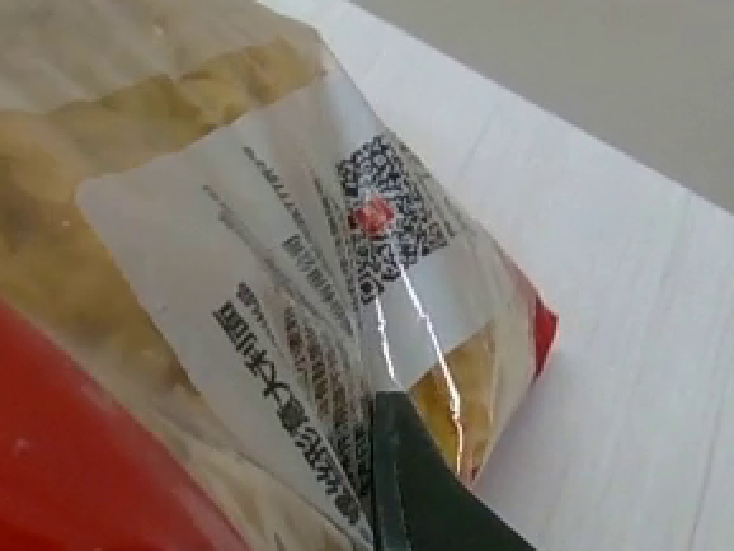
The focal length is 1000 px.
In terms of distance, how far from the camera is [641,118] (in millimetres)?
337

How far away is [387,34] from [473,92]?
30 mm

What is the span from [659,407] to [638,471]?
0.064ft

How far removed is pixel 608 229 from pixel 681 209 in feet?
0.09

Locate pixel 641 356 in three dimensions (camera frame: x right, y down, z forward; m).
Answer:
(0.072, 0.021, 0.259)

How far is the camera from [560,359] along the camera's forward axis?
0.25 m

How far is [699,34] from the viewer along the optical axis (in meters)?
0.31

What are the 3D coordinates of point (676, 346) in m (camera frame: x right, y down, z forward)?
(0.082, 0.019, 0.264)

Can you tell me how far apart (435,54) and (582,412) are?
0.370ft

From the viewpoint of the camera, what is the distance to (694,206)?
29.1 centimetres

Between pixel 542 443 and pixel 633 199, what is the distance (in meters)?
0.09

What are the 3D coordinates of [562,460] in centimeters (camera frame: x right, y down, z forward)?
(4.7, 4.4, 23.7)

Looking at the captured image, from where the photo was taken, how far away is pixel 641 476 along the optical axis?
0.24 meters

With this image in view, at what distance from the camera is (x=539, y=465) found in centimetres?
23.5

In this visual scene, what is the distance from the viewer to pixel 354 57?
282mm

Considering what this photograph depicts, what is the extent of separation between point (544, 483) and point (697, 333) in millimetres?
68

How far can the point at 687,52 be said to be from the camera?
31.3 cm

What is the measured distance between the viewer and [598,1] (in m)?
0.31
